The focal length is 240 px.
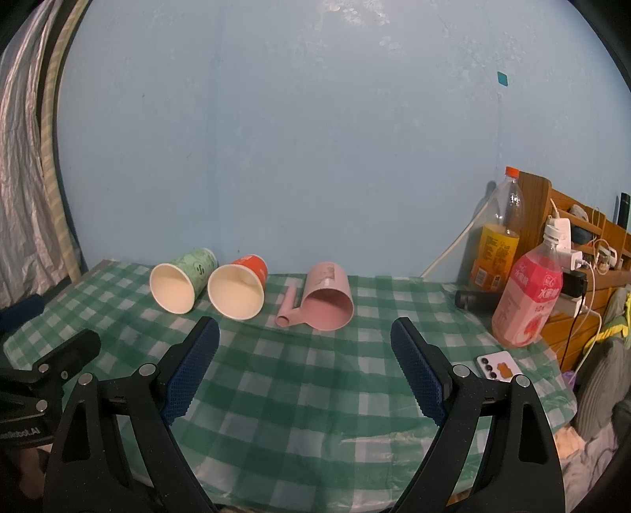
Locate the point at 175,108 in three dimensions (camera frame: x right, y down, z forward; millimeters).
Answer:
(-253, -288, 359)

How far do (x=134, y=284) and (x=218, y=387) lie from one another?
0.325 m

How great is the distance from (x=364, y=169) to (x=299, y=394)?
0.361 metres

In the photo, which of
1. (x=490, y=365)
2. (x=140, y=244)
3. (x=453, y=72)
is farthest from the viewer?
(x=140, y=244)

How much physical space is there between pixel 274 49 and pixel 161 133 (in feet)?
0.893

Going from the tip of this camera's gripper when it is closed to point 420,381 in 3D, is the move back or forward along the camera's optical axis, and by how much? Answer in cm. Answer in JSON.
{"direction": "back", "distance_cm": 5.3}

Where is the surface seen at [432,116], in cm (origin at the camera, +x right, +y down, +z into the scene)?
(22.9, -25.3, 34.2)

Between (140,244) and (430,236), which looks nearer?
(430,236)

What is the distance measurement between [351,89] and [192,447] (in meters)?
0.536

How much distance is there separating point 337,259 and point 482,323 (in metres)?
0.308

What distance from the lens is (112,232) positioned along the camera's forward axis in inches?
18.72

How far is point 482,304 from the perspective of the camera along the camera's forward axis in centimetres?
36.2

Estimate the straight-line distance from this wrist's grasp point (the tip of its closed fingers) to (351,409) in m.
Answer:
0.166

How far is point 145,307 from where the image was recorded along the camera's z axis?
35.3 cm

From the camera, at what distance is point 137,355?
25.5 centimetres

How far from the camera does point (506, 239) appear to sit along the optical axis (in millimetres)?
335

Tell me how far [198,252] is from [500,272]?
574 mm

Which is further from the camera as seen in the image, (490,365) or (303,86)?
(303,86)

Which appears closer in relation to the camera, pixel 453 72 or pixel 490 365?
pixel 490 365

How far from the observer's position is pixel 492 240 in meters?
0.358

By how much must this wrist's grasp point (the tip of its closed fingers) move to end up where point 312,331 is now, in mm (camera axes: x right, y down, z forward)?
(8, 72, 213)

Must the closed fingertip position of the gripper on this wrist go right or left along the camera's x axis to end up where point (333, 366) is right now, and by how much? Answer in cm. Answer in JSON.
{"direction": "right", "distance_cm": 3.4}

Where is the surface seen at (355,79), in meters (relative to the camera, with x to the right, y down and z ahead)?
(0.085, -0.302, 0.329)

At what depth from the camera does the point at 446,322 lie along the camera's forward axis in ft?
1.152

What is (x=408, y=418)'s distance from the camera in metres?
0.203

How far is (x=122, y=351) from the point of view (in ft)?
0.832

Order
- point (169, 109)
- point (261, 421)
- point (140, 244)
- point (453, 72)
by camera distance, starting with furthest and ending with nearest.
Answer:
point (140, 244) > point (169, 109) > point (453, 72) > point (261, 421)
